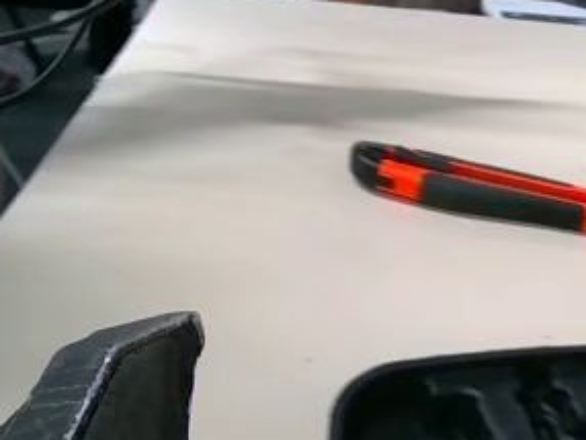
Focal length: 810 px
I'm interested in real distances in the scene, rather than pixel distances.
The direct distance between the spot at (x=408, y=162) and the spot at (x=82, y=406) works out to 35.8 cm.
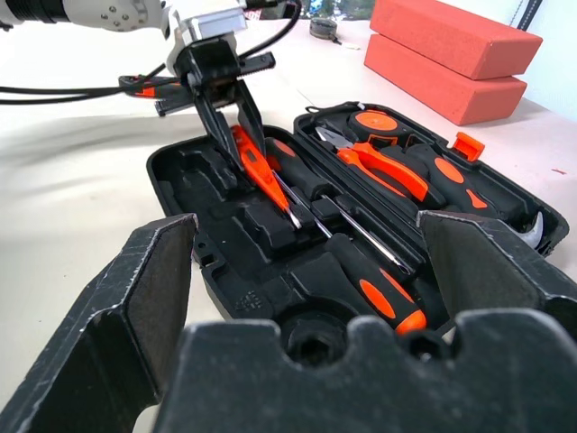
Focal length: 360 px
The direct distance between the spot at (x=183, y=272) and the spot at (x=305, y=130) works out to 29.3 cm.
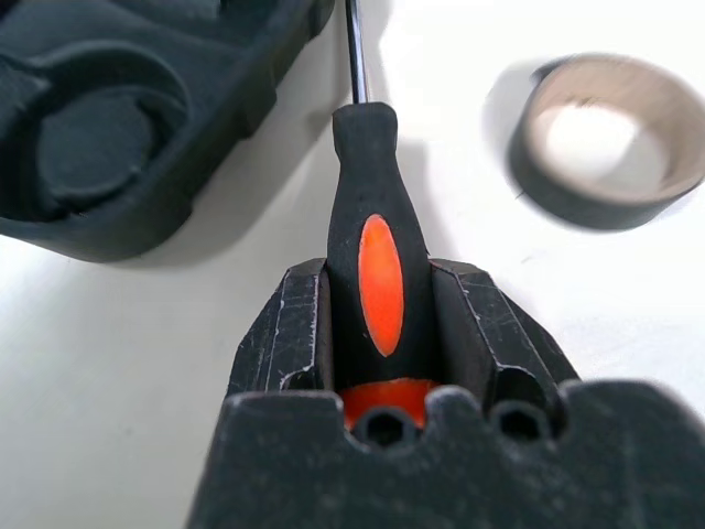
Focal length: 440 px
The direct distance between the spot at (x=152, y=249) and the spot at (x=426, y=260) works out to 7.5 cm.
